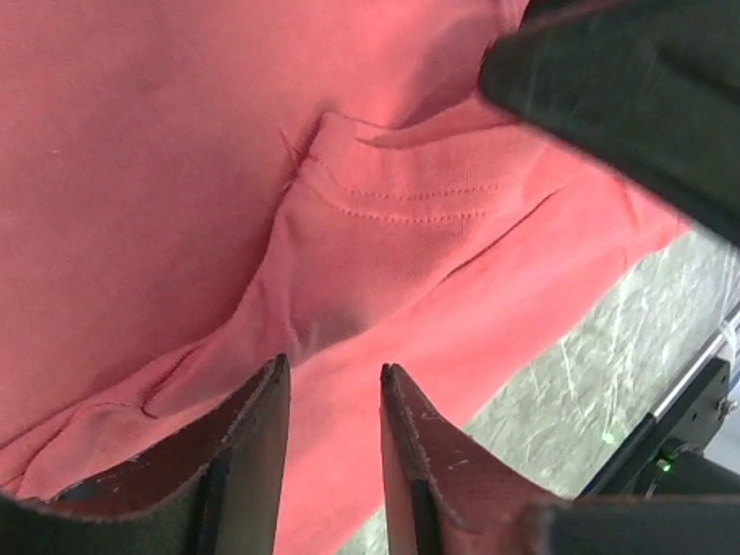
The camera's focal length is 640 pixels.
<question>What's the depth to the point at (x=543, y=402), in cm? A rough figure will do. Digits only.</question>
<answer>30</answer>
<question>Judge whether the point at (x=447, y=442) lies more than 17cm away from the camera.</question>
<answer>No</answer>
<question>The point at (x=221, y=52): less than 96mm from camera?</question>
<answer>No</answer>
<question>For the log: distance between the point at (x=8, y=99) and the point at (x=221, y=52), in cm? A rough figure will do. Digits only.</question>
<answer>5</answer>
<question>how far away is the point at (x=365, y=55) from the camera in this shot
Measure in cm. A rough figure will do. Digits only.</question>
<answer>17</answer>
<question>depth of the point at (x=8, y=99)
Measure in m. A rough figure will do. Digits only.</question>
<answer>0.12</answer>
